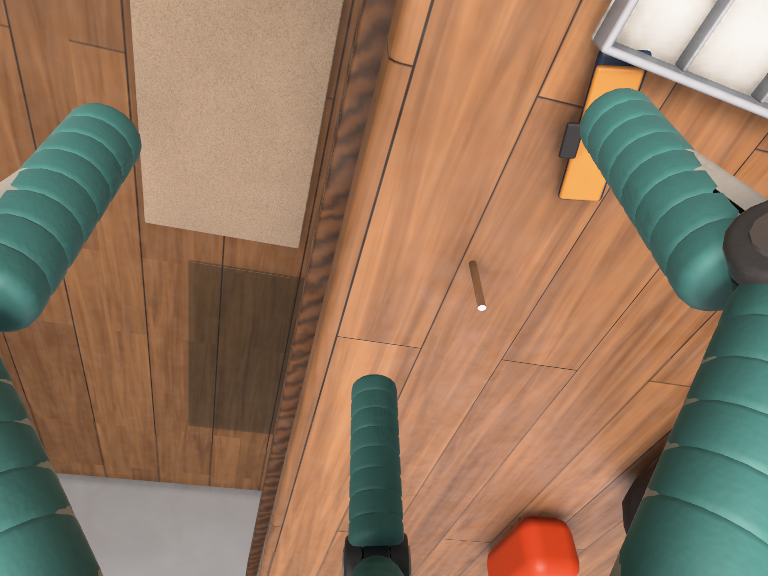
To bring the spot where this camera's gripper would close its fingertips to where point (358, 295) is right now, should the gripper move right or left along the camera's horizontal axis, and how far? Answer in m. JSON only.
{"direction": "left", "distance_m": 0.031}

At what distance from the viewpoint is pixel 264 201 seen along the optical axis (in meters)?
1.519

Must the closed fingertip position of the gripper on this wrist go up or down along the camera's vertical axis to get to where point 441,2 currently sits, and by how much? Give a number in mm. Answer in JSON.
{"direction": "up", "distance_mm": 243}

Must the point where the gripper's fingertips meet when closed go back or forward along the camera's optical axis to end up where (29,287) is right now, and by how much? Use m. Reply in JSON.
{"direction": "back", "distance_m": 0.055}

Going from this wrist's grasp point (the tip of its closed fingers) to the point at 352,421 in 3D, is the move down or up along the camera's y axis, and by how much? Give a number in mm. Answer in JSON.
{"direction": "down", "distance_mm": 50}

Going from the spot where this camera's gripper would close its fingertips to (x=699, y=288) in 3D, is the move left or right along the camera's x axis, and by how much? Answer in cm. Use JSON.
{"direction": "right", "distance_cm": 4.7}

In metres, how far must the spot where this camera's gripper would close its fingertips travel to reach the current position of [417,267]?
0.584

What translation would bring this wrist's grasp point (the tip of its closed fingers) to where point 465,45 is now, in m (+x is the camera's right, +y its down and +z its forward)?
(0.081, -0.216, 0.386)

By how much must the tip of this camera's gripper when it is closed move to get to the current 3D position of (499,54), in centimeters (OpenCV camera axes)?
(11.4, -21.1, 39.2)

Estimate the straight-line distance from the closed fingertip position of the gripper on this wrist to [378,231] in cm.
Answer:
54.2

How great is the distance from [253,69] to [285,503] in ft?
3.207

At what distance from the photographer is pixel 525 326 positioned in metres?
0.797

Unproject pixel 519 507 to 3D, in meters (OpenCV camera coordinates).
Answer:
(0.304, 0.492, 1.226)

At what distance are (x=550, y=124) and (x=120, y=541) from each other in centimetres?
265.6

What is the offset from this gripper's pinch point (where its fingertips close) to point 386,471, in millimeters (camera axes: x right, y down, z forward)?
(5, 60, 14)

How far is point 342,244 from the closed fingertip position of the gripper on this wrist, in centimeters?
56.5

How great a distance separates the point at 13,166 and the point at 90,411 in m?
1.169

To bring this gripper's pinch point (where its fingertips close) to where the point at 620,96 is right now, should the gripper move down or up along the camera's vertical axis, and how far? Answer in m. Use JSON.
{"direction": "up", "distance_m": 0.023}

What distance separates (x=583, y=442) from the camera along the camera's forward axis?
3.390 feet

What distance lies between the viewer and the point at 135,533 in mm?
2486
